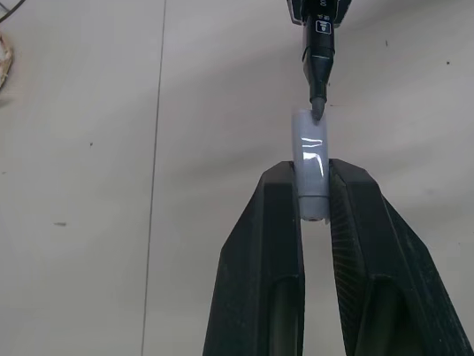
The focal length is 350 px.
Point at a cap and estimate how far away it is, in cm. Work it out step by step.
Pixel: (310, 163)
Edges: (307, 109), (315, 221)
Size in pixels = √((315 − 307)² + (221 − 109)²) = 112 px
True size ≈ 3.1 cm
Distance from the camera = focal length × true size / size in pixels = 350 × 3.1 / 112 = 9.7 cm
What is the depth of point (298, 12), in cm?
11.0
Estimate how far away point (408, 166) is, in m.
0.198
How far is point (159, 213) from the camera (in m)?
0.235
